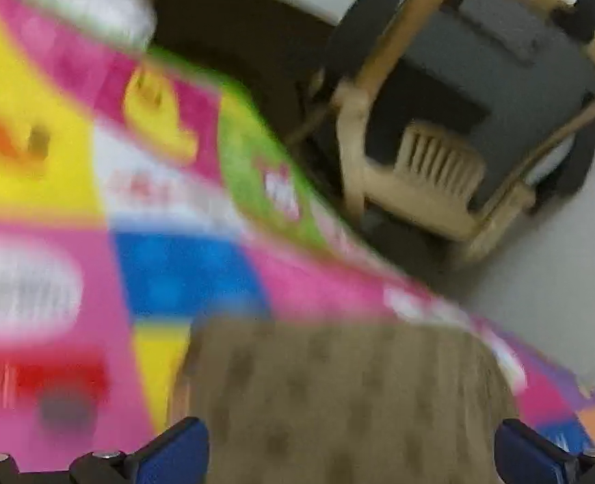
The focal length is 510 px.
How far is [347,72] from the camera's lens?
0.833m

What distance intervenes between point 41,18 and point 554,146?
0.936m

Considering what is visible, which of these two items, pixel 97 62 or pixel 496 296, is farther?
pixel 496 296

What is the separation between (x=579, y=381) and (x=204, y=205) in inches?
15.89

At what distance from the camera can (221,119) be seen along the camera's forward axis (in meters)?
0.695

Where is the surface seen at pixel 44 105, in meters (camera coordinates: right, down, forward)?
(-0.224, -0.123, 0.401)

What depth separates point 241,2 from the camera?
3.843ft

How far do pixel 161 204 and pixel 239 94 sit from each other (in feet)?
1.457

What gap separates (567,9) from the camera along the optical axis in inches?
26.98

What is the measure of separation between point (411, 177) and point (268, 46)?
0.570 metres

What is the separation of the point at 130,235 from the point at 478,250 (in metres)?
0.832

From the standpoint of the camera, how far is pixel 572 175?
96.8 cm

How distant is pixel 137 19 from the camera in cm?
83.6

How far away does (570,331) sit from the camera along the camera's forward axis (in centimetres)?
90.1

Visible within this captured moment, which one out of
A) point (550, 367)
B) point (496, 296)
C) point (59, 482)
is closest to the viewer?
point (59, 482)

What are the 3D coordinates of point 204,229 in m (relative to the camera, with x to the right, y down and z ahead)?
(-0.064, -0.009, 0.350)

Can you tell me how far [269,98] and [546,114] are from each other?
2.117 feet

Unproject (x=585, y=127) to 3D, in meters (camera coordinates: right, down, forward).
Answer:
(0.593, -0.256, 0.939)

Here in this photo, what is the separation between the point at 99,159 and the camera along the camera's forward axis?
0.403 m

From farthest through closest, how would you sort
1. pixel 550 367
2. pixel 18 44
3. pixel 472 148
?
pixel 472 148, pixel 550 367, pixel 18 44

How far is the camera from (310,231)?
71.9cm

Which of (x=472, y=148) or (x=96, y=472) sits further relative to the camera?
(x=472, y=148)

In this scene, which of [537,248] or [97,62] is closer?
[97,62]
